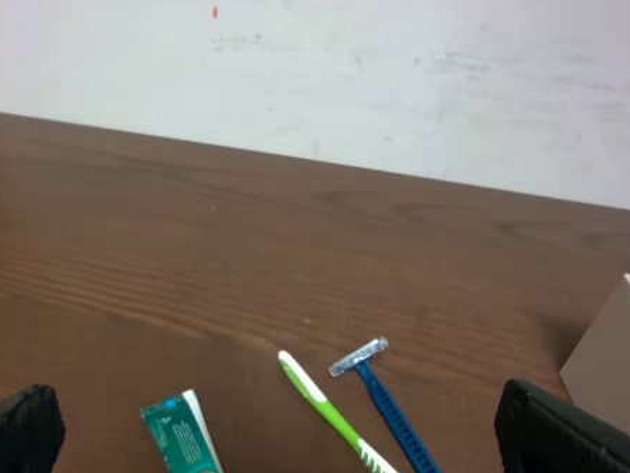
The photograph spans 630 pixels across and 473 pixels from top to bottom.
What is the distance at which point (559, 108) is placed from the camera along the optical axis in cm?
55.6

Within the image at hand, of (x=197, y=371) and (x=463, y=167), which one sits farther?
(x=463, y=167)

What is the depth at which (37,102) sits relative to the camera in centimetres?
61.3

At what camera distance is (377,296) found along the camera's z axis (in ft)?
1.297

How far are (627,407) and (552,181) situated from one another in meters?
0.386

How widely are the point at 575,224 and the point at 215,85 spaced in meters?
0.462

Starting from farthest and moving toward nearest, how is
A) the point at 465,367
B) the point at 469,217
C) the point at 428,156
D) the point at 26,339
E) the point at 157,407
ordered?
1. the point at 428,156
2. the point at 469,217
3. the point at 465,367
4. the point at 26,339
5. the point at 157,407

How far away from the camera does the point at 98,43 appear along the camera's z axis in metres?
0.563

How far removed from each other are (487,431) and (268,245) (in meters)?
0.236

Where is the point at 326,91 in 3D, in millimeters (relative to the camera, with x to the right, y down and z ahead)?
(12, -178, 570)

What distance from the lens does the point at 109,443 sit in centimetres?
24.7

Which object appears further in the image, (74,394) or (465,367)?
(465,367)

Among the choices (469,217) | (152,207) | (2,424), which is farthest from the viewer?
(469,217)

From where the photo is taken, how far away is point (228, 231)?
17.66 inches

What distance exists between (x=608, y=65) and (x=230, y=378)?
51.6cm

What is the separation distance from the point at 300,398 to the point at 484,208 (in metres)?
0.368

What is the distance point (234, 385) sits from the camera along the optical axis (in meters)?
0.295

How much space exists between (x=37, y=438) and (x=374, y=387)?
24.5 cm

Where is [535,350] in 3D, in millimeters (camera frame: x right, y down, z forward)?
(168, 88, 368)

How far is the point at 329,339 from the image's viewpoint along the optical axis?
1.128 ft

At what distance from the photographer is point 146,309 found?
0.340 metres

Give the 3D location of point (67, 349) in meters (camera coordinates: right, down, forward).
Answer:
(-0.170, 0.077, 0.297)

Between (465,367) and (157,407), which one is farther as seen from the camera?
(465,367)
